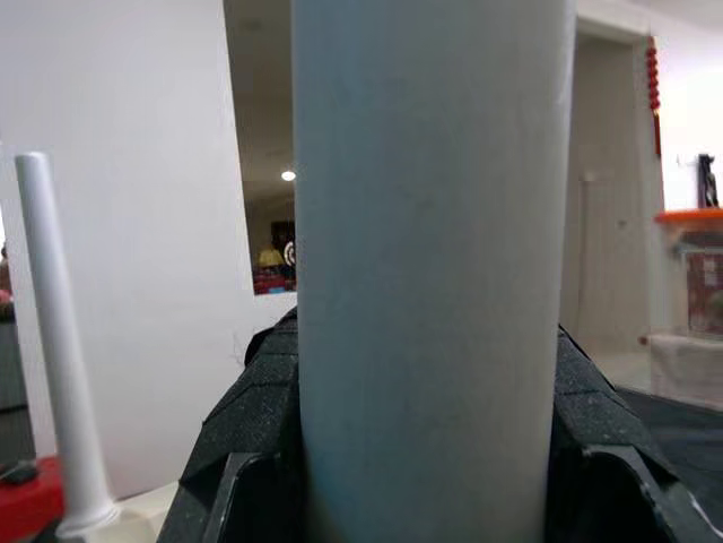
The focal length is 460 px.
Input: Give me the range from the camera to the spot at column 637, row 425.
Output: 61 mm.
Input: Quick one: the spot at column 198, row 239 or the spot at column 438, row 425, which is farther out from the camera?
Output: The spot at column 198, row 239.
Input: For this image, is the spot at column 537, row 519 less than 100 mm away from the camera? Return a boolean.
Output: True
